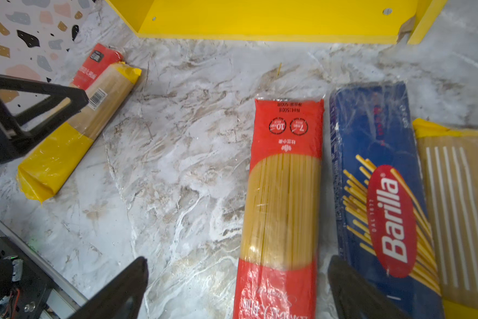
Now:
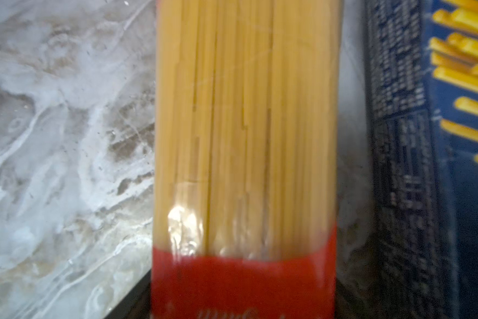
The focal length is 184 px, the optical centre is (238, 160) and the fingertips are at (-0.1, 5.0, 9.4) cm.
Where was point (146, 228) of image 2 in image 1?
[232, 253]
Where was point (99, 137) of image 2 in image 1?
[219, 210]
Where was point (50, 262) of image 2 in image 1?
[193, 260]
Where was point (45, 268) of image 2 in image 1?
[191, 262]
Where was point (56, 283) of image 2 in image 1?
[193, 270]
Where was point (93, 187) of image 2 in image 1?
[214, 230]
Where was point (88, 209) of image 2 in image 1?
[210, 239]
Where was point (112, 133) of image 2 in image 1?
[224, 209]
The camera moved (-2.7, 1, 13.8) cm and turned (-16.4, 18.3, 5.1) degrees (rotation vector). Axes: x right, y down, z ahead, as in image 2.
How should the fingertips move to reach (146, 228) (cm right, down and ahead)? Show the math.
Match in image 1: (232, 253)
Lens distortion: small, but non-square pixels can throw off triangulation
Depth by eye ~ 9.8 cm
Right of the camera ~ -4.9 cm
Down from the camera ~ 3.4 cm
From the fingertips = (right, down, depth) - fingertips = (-4.9, 3.4, 9.8) - (-0.1, 5.0, 9.4) = (-4.8, -1.6, 0.4) cm
Is that point where the fingertips would close? maybe
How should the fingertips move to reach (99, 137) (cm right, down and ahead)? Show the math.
Match in image 1: (219, 210)
Lens distortion: small
Without the rotation = (219, 210) rotated by (16.4, -18.3, -5.1) degrees = (160, 162)
Parallax in x = 160 - 99 = 61 px
Pixels from centre = 160 - 238 = -78 px
Depth = (focal length * move right - pixels from centre * move ahead) / parallax = (184 * (-2.7) - (-78) * 13.8) / 61 = (-496.8 - (-1076.4)) / 61 = 579.6 / 61 = 9.5 cm
Right of the camera = (x - centre x) * depth / focal length = (99 - 238) * 9.5 / 184 = -7.2 cm
Down from the camera = (y - centre y) * depth / focal length = (137 - 160) * 9.5 / 184 = -1.2 cm
From the fingertips = (right, down, depth) - fingertips = (-7.2, -1.2, 9.5) - (-0.1, 5.0, 9.4) = (-7.1, -6.2, 0.1) cm
Is that point where the fingertips would close? no
